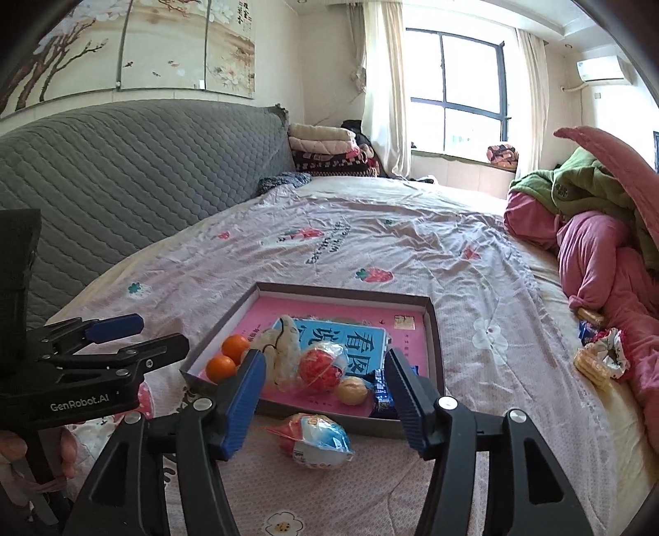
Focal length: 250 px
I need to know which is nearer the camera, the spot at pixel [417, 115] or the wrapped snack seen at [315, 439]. the wrapped snack seen at [315, 439]
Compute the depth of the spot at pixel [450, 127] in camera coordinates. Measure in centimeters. 254.3 centimeters
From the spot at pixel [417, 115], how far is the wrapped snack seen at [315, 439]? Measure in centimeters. 359.0 centimeters
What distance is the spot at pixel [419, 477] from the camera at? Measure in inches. 6.9 inches
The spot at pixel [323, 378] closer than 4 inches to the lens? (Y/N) N
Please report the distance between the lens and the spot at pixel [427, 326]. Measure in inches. 13.9 inches
